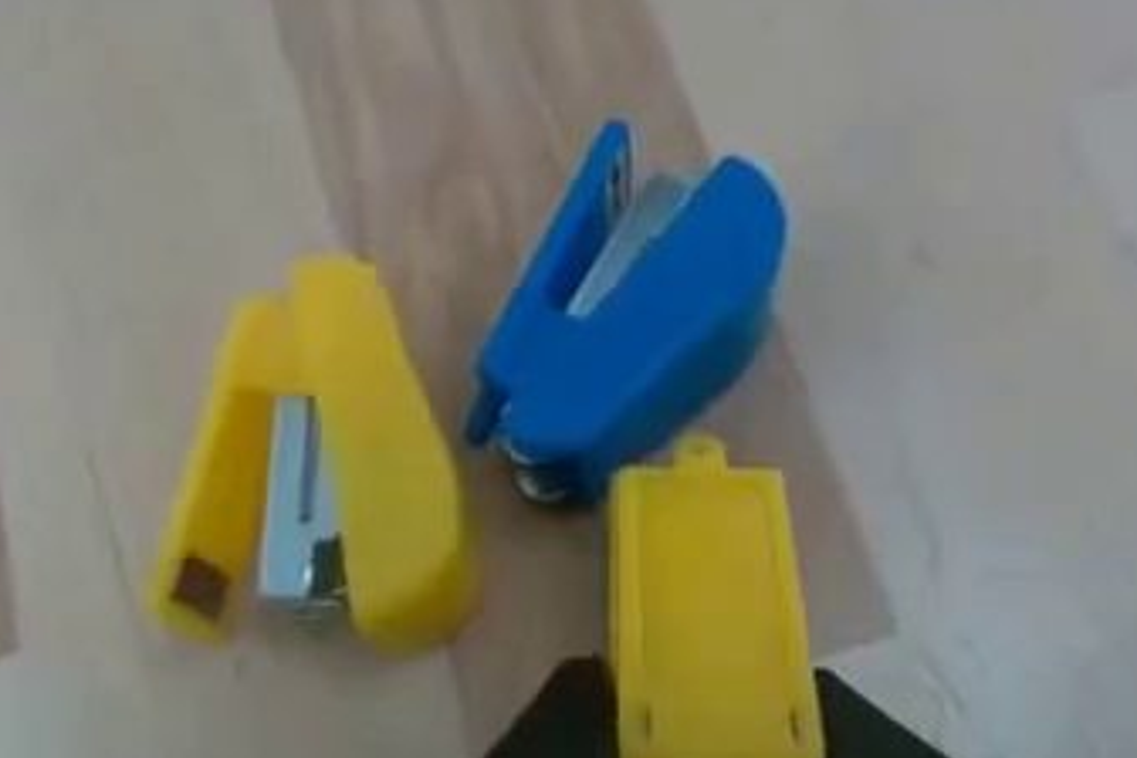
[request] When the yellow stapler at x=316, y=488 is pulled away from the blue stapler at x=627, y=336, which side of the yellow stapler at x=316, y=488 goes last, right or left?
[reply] right
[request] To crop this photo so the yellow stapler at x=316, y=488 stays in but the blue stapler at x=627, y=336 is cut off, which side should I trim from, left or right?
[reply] right
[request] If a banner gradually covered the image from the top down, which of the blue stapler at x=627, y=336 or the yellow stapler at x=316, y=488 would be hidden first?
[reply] the blue stapler
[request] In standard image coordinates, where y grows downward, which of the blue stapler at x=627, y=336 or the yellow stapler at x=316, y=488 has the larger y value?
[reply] the yellow stapler
